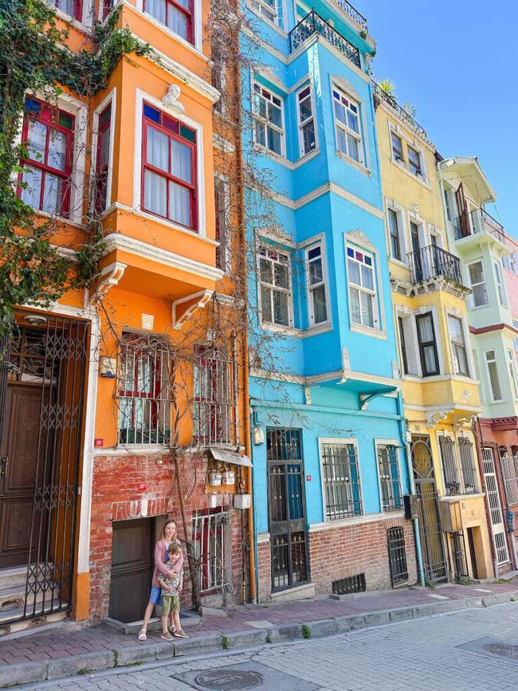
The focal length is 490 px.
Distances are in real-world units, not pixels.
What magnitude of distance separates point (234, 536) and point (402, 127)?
14672 millimetres

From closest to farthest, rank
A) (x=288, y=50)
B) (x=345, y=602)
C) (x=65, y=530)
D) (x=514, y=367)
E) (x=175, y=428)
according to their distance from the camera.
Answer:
(x=65, y=530) < (x=175, y=428) < (x=345, y=602) < (x=288, y=50) < (x=514, y=367)

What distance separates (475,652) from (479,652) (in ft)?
0.20

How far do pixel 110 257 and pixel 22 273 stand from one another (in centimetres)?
121

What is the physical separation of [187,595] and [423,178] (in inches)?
618

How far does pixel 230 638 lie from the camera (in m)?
6.72

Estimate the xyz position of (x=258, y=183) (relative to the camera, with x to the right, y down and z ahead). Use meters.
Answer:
(-0.01, -3.68, 11.27)

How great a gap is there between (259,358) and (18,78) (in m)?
6.20

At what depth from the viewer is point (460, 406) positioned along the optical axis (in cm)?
1405

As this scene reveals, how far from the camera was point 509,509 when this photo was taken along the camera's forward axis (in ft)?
58.9

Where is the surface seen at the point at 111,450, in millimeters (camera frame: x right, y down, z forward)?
(-2202, 1567, 7383)

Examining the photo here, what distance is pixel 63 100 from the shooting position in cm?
813

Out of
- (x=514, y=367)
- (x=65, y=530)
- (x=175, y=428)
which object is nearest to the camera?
(x=65, y=530)

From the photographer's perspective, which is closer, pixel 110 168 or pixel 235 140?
pixel 110 168

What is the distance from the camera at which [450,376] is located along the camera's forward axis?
14141 millimetres

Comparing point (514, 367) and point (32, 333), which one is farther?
point (514, 367)

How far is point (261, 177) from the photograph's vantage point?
11.6 meters

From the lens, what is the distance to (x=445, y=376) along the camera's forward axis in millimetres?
14234

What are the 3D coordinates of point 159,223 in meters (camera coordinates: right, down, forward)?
(-1.59, -1.94, 7.88)

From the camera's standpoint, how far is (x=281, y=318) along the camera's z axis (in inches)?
452

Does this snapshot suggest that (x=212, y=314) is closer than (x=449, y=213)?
Yes

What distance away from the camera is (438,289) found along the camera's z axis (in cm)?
1489

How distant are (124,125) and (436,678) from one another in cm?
871
